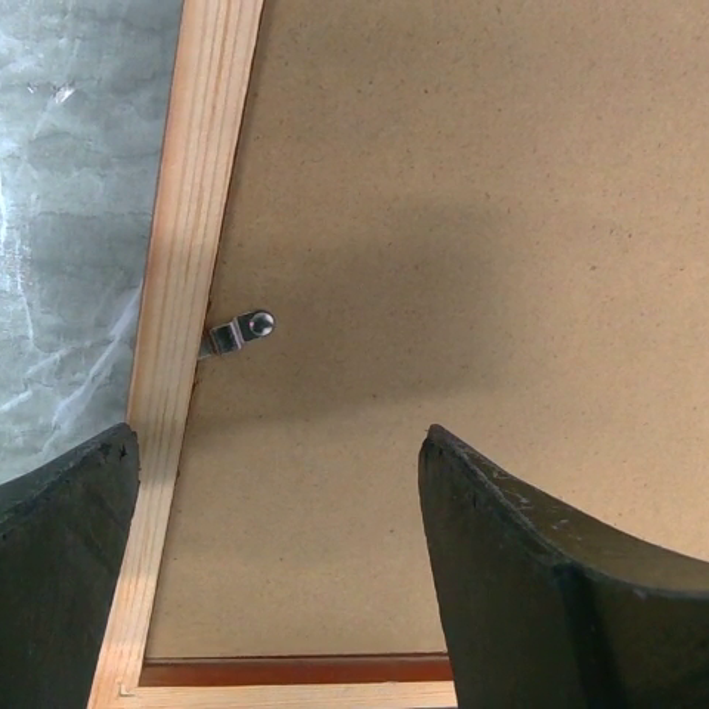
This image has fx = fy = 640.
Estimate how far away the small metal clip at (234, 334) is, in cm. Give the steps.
True size ≈ 2.0 cm
Endpoints: (200, 351), (272, 317)
Size in the image = √((272 − 200)² + (351 − 317)²) = 80 px
Distance = focal length × true size ÷ size in the image = 640 × 2.0 ÷ 80 = 16.0 cm
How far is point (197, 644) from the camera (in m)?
0.203
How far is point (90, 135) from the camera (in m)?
0.138
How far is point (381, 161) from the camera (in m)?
0.151
